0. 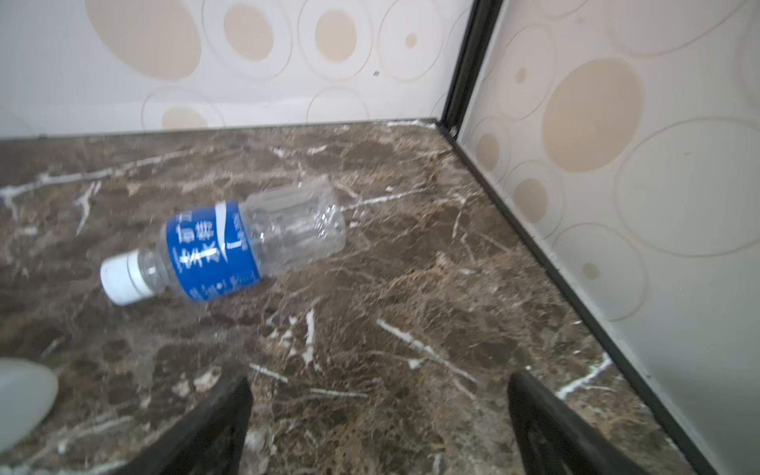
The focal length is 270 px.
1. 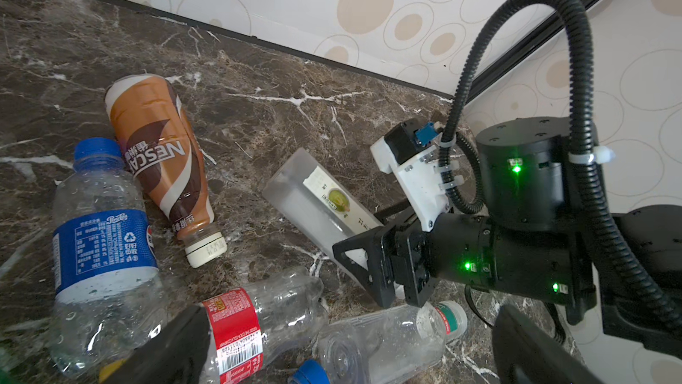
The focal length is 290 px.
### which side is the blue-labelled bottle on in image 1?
left

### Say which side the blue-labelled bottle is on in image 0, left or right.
left

